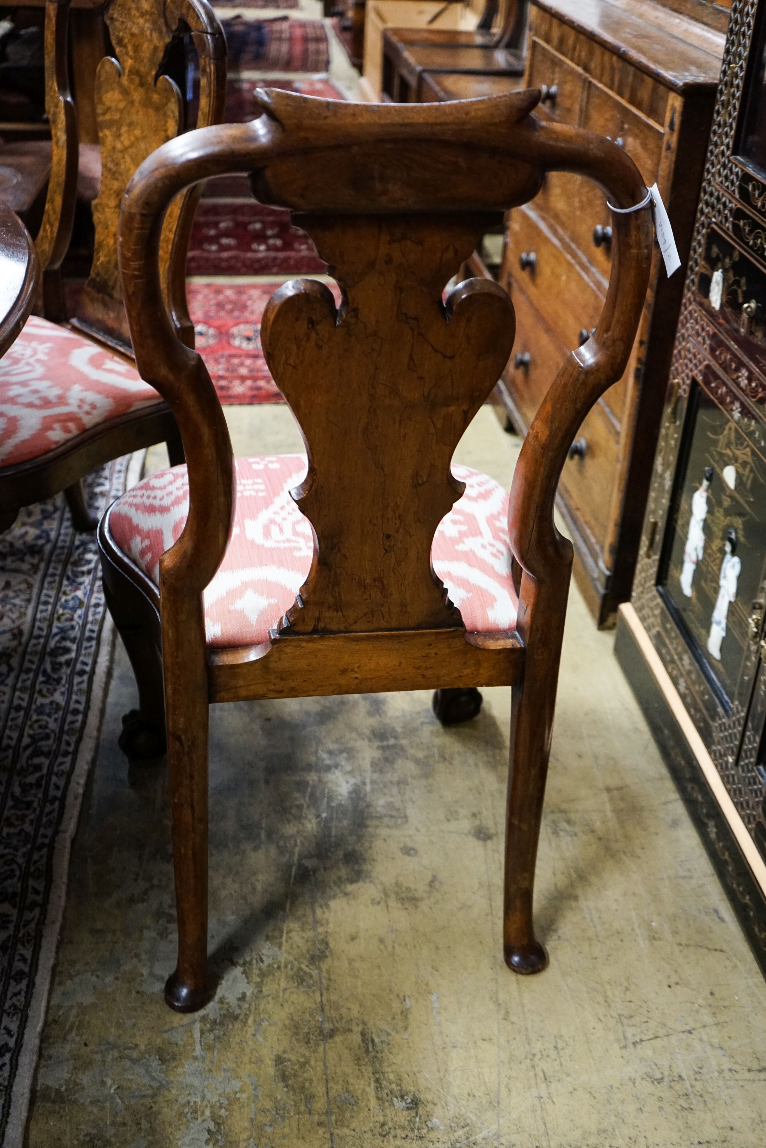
Let me know the depth of the antique furniture leg located at <531, 760>. Report lengths in metres. Answer in a sentence. Seen from the camera, the antique furniture leg located at <531, 760> lies at a depth of 1.68 m.
What distance separates the white paper price tag located at <664, 232> from the camera? Report lengths in metres. Answer in a sentence. From the lens, the white paper price tag located at <664, 232> is about 1.40 m away.
Next: point <620, 835> or point <400, 344>, which is closer to the camera? Answer in a sentence. In this photo, of point <620, 835> and point <400, 344>, the one closer to the camera is point <400, 344>.
What distance is point <728, 394> from the camera at? Report lengths in metres. Tell me briefly. Point <728, 394> appears at a camera distance of 1.88 m.
